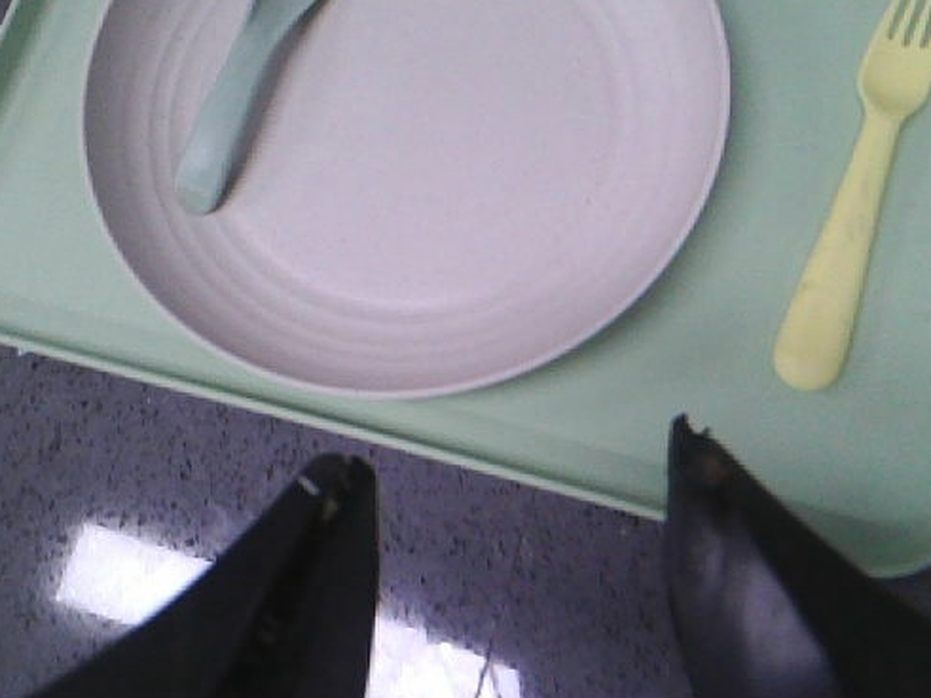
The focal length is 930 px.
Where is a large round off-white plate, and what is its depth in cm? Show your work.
Position in the image: (486, 158)
Opposite edges: (86, 111), (727, 111)
Apparent span = 727 - 86 = 641 px
Actual span ≈ 22.3 cm
Distance from the camera = focal length × actual span / apparent span = 930 × 22.3 / 641 = 32.4 cm
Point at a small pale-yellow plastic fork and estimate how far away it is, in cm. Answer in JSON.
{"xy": [897, 69], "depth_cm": 34.4}
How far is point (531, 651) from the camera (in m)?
0.30
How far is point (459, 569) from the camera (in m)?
0.31
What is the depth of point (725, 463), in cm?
10.6
